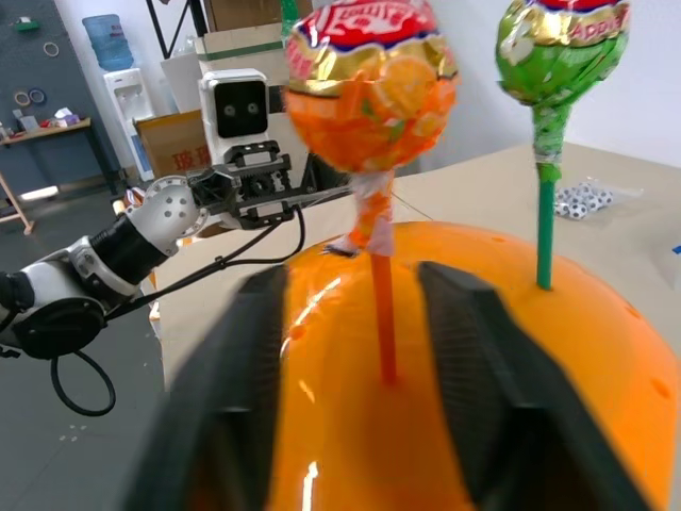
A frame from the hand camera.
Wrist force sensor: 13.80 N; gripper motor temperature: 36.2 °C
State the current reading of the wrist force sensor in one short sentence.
The wrist force sensor reads 13.80 N.
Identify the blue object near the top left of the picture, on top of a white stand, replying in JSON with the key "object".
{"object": "water cooler bottle"}
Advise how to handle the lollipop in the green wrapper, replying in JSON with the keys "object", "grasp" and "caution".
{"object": "lollipop in a green wrapper", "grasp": "close the fingers gently around the stick below the wrapper and pull it out along the stick's axis", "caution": "avoid bending the thin stick or squeezing the candy hard"}
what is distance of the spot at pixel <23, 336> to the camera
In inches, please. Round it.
12
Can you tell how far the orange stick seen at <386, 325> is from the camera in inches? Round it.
5
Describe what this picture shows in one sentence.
A gripper's dark, blurry fingers are on either side of an orange-wrapped lollipop standing in a shiny orange dome, with a green-wrapped lollipop beside it and a robot arm in the background.
